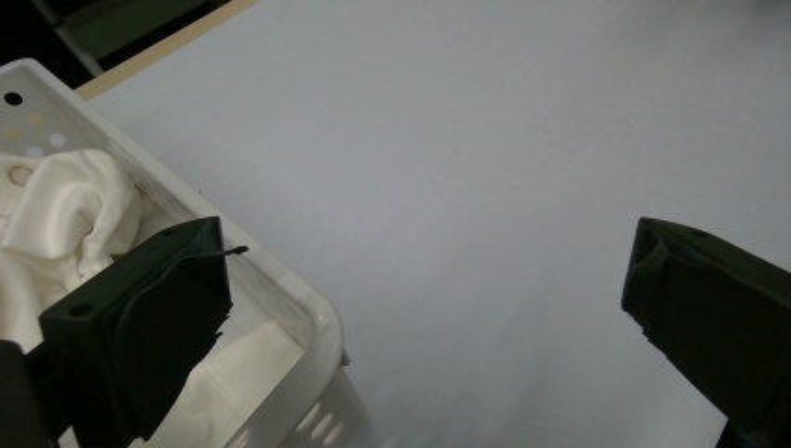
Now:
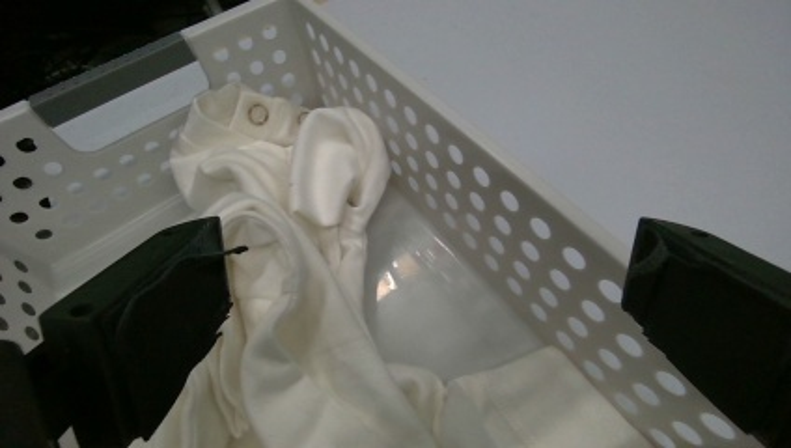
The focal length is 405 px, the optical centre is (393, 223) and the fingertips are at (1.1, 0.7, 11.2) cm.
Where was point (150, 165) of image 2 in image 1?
out of view
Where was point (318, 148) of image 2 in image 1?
[57, 191]
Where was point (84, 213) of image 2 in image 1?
out of view
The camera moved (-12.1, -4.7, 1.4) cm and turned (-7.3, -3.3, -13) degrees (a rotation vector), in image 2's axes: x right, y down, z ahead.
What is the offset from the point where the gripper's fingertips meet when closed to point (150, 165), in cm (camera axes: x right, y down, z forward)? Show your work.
Match in image 1: out of view, so can't triangulate
Estimated depth ~ 23.4 cm
Right of the camera ~ -14.2 cm
Down from the camera ~ -3.4 cm
Offset = (right, down, depth) - fingertips = (-14.2, -3.4, 23.4) - (1.1, 0.7, 11.2) = (-15.3, -4.1, 12.2) cm
Is that point where the fingertips would close? no
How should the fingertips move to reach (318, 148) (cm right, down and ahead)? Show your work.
Match in image 1: (57, 191)
Lens distortion: small
Without the rotation = (57, 191) rotated by (7.3, 3.3, 13) degrees = (106, 69)
Shift in x = 106 - 318 = -212 px
Pixels from centre = 106 - 393 = -287 px
Depth = (focal length * move right - pixels from centre * move ahead) / shift = (405 * (-12.1) - (-287) * 1.4) / (-212) = (-4900.5 - (-401.8)) / (-212) = -4498.7 / (-212) = 21.2 cm
Right of the camera = (x - centre x) * depth / focal length = (318 - 393) * 21.2 / 405 = -3.9 cm
Down from the camera = (y - centre y) * depth / focal length = (148 - 223) * 21.2 / 405 = -3.9 cm
Offset = (right, down, depth) - fingertips = (-3.9, -3.9, 21.2) - (1.1, 0.7, 11.2) = (-5.0, -4.6, 10.0) cm
Is that point where the fingertips would close? no
